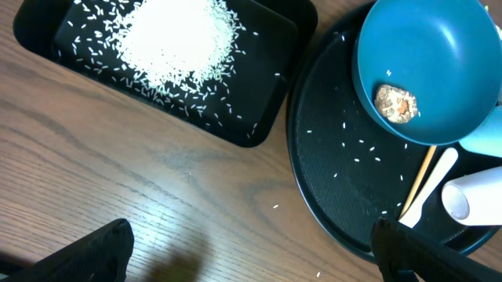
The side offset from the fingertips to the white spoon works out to 21.3 centimeters right.
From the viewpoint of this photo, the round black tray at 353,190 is 33.4 centimeters away.
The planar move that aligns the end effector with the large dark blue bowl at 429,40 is 24.3 centimeters right and 4.5 centimeters up.
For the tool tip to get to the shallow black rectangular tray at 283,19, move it 3.9 centimeters right, 6.9 centimeters up and 28.8 centimeters forward.
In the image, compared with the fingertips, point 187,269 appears lower.
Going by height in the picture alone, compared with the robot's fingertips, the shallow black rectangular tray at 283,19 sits higher.
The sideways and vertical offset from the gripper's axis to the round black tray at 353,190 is 13.2 centimeters right and 13.3 centimeters down.
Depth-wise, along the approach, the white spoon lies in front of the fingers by 19.0 centimeters.
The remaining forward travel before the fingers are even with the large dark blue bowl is 30.3 centimeters.
